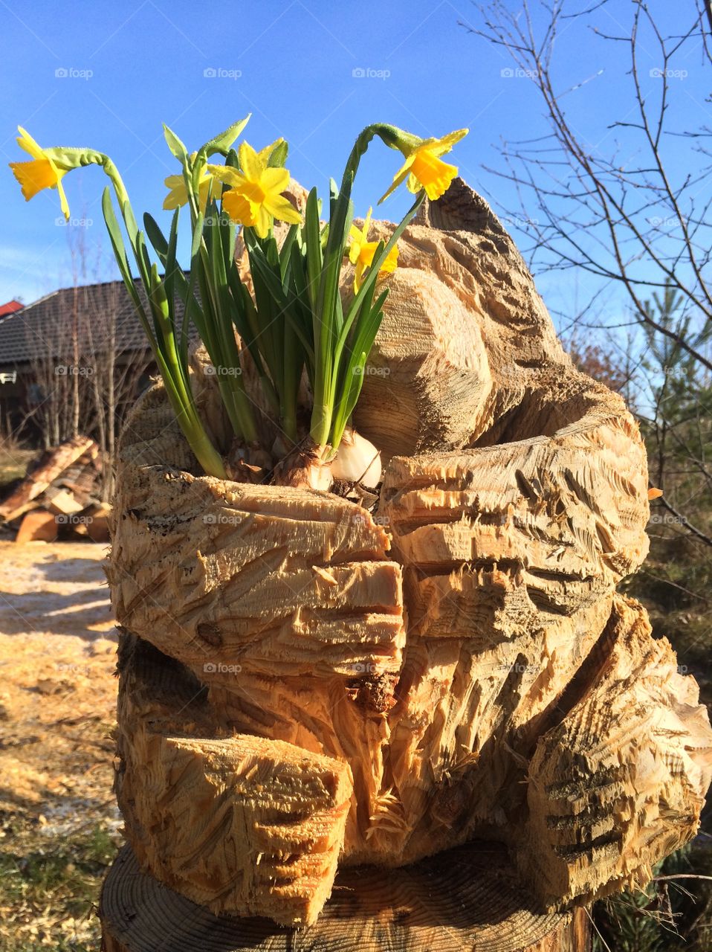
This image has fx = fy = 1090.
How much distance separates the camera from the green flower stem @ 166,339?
28.7 inches.
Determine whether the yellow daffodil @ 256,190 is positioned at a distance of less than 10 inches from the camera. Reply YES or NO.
NO.
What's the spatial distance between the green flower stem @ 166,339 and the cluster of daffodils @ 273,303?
3.0 inches.
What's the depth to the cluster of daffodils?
29.3 inches.
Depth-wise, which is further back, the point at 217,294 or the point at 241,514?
The point at 217,294.
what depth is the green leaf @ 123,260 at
28.7 inches.
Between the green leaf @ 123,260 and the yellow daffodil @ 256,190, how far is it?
4.3 inches.
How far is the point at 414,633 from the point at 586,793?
5.5 inches.
